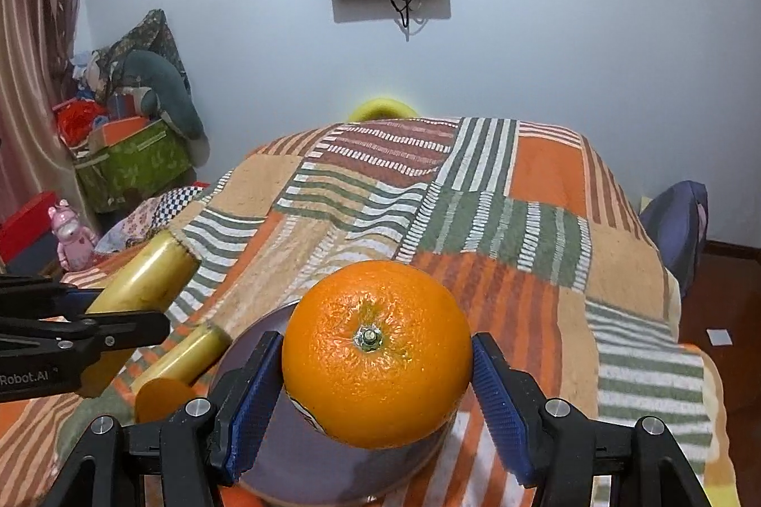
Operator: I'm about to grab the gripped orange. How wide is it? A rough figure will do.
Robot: Close to 6 centimetres.
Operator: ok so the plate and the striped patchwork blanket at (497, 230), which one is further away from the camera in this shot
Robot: It's the striped patchwork blanket.
